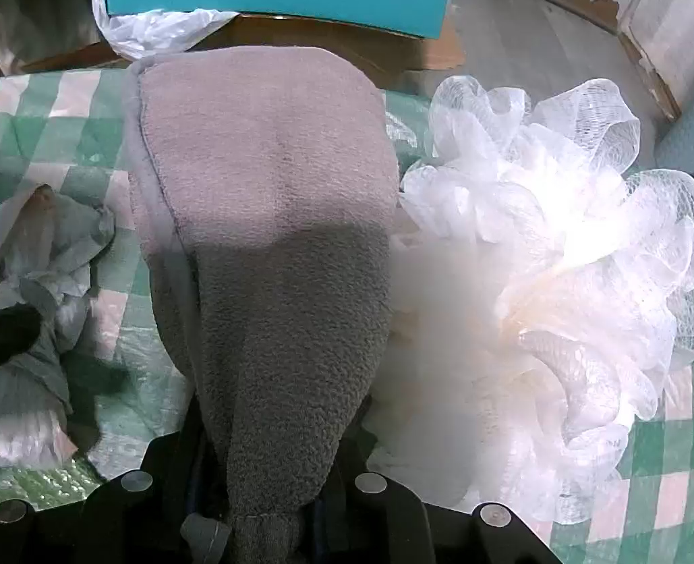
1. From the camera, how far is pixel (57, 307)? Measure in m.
0.157 metres
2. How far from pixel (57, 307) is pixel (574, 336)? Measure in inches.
7.9 inches
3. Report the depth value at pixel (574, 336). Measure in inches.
3.6 inches
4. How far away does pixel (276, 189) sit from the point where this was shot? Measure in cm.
11.6 centimetres
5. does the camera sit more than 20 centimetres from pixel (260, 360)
No
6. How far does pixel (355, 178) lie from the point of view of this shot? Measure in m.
0.119 metres
